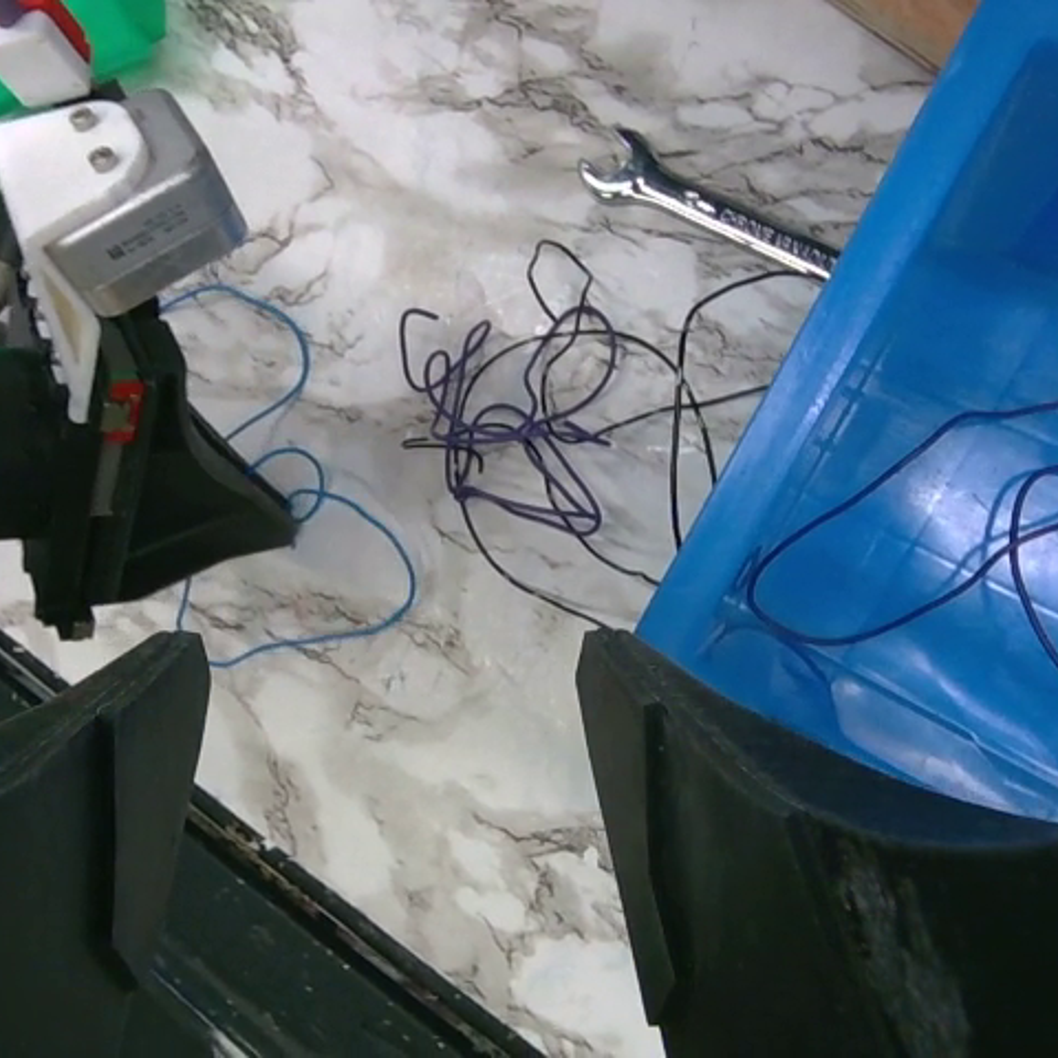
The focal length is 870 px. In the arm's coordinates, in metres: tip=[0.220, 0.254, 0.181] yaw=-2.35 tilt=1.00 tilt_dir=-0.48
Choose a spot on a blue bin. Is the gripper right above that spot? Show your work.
Blue bin: pixel (977, 292)
Going straight down, the gripper lands at: (606, 618)
Gap right in the image ≈ 0.113 m
Gap up in the image ≈ 0.095 m
Image right, in the arm's axes = (cos(yaw), sin(yaw)) = (cos(-2.35), sin(-2.35)) = (-0.703, -0.711)
Image up, in the arm's axes = (-sin(yaw), cos(yaw)) = (0.711, -0.703)
Move = gap right × image right + gap up × image up = 0.113 × (-0.703, -0.711) + 0.095 × (0.711, -0.703) = (-0.012, -0.147) m
New position = tip + move = (0.220, 0.254) + (-0.012, -0.147) = (0.208, 0.107) m
Distance to move = √((-0.012)² + (-0.147)²) = 0.147 m
Lined up (within 0.02 m)? 0.147 ≥ 0.02, so no
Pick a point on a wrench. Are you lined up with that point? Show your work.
Wrench: pixel (644, 181)
Going straight down, the gripper lands at: (606, 618)
Gap right in the image ≈ 0.018 m
Gap up in the image ≈ 0.148 m
Image right, in the arm's axes = (cos(yaw), sin(yaw)) = (cos(-2.35), sin(-2.35)) = (-0.703, -0.711)
Image up, in the arm's axes = (-sin(yaw), cos(yaw)) = (0.711, -0.703)
Move = gap right × image right + gap up × image up = 0.018 × (-0.703, -0.711) + 0.148 × (0.711, -0.703) = (0.093, -0.117) m
New position = tip + move = (0.220, 0.254) + (0.093, -0.117) = (0.313, 0.137) m
Distance to move = √(0.093² + (-0.117)²) = 0.149 m
Lined up (within 0.02 m)? 0.149 ≥ 0.02, so no
